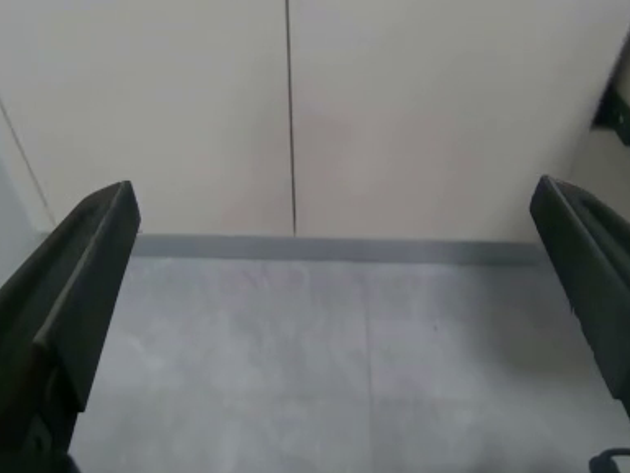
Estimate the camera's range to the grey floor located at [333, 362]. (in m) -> roughly 0.872 m
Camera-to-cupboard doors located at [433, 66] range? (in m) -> roughly 0.689 m
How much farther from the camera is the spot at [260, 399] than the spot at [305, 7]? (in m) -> roughly 0.185 m
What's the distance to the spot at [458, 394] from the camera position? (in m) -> roughly 0.832 m
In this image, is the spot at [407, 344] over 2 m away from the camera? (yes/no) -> no
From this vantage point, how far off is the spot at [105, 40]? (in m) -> roughly 0.665 m
